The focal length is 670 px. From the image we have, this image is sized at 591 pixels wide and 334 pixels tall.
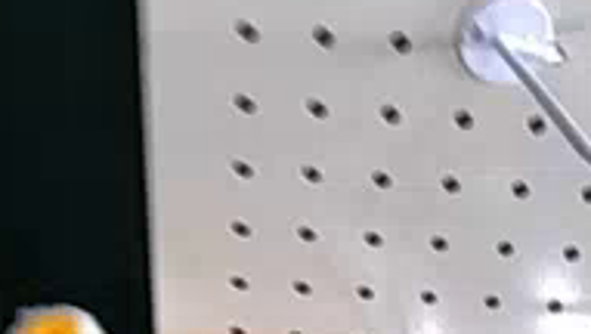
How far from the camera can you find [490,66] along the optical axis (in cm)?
25.7

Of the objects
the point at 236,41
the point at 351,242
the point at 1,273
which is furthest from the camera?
the point at 1,273

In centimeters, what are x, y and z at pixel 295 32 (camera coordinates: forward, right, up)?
(25.8, 0.0, 5.1)

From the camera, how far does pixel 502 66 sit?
0.846ft

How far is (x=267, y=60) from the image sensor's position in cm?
26.3

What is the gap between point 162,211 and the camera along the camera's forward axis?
0.294 meters

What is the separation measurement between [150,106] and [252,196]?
0.188 feet

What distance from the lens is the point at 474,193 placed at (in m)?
0.285

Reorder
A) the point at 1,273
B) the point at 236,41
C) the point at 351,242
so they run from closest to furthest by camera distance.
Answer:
the point at 236,41 → the point at 351,242 → the point at 1,273

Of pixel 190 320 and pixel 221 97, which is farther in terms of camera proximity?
pixel 190 320

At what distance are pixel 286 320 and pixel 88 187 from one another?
12.4 cm

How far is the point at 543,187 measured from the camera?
0.928ft

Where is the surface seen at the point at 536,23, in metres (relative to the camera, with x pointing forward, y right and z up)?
(0.248, 0.088, 0.052)

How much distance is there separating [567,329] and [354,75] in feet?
0.530

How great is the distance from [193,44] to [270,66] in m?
0.031

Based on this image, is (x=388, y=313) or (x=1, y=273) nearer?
(x=388, y=313)

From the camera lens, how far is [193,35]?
0.260 m

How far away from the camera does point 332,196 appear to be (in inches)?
11.31

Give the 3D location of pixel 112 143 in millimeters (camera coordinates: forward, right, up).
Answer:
(332, -91, 11)

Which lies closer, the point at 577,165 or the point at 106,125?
the point at 577,165

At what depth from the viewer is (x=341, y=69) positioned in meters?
0.264

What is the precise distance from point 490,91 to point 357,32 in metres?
0.058
